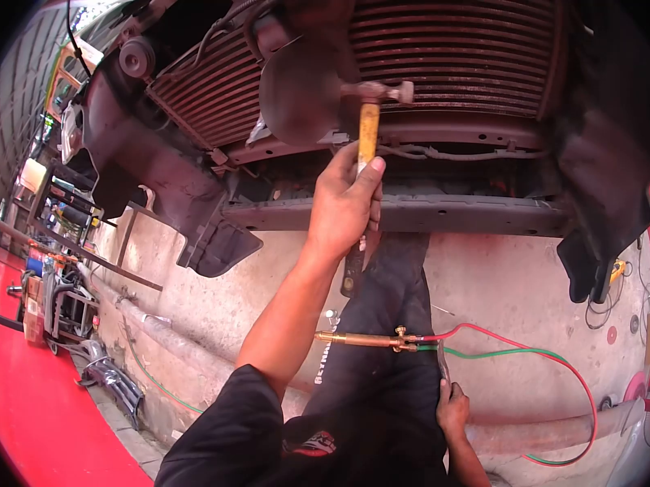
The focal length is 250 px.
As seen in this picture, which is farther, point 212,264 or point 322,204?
point 212,264

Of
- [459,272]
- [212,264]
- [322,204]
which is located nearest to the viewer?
[322,204]

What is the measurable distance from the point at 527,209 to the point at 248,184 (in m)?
0.684

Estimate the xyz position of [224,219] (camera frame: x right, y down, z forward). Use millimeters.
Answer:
(-244, -60, 565)

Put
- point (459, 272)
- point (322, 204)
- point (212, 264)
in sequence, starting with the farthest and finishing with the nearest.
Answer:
point (459, 272) > point (212, 264) > point (322, 204)

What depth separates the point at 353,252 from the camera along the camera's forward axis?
12.53 inches

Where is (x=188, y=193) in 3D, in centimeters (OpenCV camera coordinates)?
(-30.4, -11.4, 48.5)

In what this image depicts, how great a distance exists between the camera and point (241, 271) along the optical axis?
124.9 centimetres

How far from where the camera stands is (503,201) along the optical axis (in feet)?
1.104

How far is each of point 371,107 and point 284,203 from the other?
29.5 cm

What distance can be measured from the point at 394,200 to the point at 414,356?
0.378 m

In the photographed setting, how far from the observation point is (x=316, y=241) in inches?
10.48

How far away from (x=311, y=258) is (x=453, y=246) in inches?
32.17

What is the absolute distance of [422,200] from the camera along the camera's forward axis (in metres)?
0.391

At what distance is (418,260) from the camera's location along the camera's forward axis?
29.19 inches

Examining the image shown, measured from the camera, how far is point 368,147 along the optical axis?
0.265 metres

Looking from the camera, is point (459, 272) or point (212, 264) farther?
point (459, 272)

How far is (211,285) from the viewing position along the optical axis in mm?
1306

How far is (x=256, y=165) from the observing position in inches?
25.32

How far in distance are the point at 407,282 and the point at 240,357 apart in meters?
0.513

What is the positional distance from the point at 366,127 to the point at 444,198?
7.94 inches

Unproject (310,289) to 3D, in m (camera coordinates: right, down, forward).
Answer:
(-0.017, 0.053, 0.283)
